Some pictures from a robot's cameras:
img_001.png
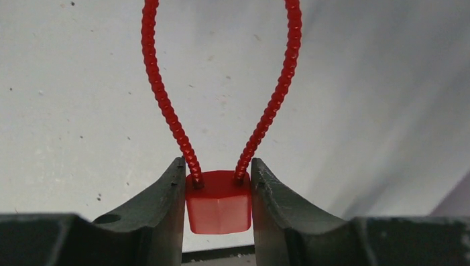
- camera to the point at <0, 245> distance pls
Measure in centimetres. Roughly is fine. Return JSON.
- {"estimate_cm": 3}
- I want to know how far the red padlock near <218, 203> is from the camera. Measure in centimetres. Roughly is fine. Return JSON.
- {"estimate_cm": 14}
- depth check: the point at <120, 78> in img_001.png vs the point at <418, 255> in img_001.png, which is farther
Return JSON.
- {"estimate": "point at <120, 78> in img_001.png"}
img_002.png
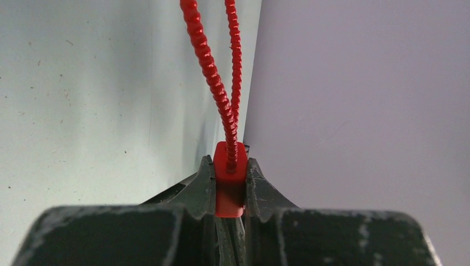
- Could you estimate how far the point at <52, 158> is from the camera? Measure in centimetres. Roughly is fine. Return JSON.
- {"estimate_cm": 25}
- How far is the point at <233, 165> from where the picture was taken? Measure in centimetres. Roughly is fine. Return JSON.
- {"estimate_cm": 12}
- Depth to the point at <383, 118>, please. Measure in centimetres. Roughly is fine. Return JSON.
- {"estimate_cm": 66}
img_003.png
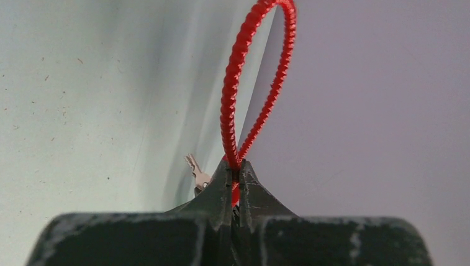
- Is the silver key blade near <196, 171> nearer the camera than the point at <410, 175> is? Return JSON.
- {"estimate": true}
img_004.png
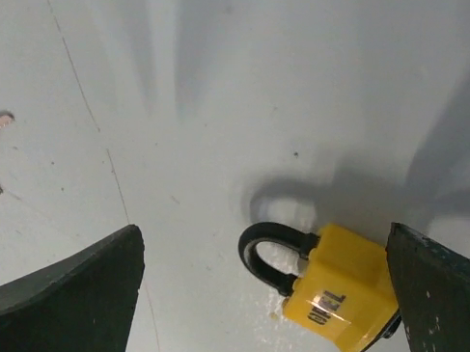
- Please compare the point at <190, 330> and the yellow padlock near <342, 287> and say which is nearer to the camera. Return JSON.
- {"estimate": "yellow padlock near <342, 287>"}
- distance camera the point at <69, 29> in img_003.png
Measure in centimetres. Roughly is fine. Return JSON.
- {"estimate_cm": 25}
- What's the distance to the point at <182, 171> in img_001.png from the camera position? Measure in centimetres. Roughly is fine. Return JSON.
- {"estimate_cm": 12}
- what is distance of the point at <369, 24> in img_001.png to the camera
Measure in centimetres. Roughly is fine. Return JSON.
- {"estimate_cm": 25}
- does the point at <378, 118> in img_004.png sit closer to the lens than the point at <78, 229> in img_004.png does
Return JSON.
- {"estimate": true}
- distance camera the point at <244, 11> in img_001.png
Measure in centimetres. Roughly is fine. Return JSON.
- {"estimate_cm": 19}
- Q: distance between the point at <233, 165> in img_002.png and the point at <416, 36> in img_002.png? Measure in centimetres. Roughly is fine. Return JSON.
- {"estimate_cm": 72}
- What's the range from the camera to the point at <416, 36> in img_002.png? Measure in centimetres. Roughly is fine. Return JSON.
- {"estimate_cm": 61}
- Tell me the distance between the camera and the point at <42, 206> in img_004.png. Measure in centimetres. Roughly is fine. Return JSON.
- {"estimate_cm": 22}
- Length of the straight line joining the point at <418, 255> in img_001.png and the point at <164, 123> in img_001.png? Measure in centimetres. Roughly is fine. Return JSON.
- {"estimate_cm": 20}
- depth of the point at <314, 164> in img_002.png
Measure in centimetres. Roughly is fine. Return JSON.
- {"estimate_cm": 76}
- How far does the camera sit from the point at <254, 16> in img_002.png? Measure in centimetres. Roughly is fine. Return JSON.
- {"estimate_cm": 67}
